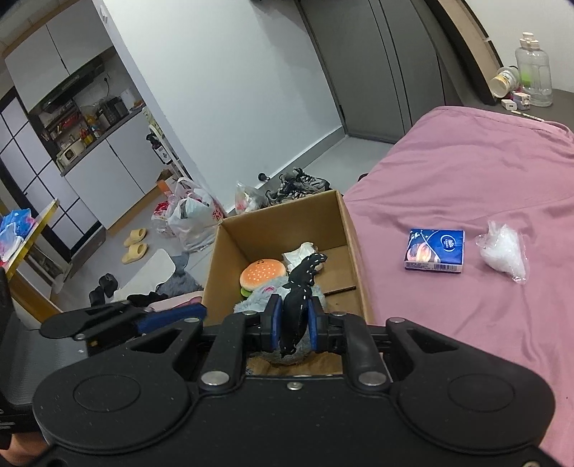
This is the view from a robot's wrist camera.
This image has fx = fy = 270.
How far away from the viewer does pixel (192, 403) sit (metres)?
0.047 metres or so.
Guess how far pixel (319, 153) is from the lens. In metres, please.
The depth is 1.560 metres.
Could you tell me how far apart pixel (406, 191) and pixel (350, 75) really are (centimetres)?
My estimate is 121.7 centimetres.
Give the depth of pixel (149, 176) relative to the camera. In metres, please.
Its depth is about 2.093 metres.
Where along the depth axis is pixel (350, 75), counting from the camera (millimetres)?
Pixel (350, 75) sits about 1276 millimetres away.
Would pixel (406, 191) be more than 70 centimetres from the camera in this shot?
No
